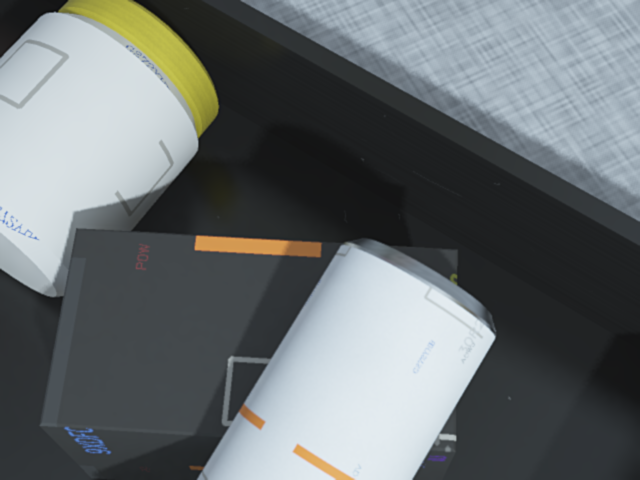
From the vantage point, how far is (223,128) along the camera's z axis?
0.45 metres

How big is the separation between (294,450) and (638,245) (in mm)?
147

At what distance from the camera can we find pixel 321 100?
39.8cm

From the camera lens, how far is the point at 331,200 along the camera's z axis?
435mm

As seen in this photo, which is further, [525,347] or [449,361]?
[525,347]

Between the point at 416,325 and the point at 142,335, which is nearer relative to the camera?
the point at 416,325

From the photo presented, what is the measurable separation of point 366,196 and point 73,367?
0.529 ft

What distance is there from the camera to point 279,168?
441mm

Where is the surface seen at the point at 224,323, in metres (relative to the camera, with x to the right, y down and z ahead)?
(-0.031, 0.027, 0.328)

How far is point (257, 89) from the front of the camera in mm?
423

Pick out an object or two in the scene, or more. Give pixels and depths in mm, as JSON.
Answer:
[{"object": "jar", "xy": [91, 130], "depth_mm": 364}]

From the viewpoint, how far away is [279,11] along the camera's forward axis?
1.577ft

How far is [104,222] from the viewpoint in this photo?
374 mm

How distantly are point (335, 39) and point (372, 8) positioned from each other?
0.082 feet

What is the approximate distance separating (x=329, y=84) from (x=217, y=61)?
0.06m

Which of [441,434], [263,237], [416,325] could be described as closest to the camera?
[416,325]

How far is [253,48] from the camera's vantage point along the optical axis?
39.7 centimetres

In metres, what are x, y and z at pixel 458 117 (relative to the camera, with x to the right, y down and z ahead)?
(0.062, -0.055, 0.455)
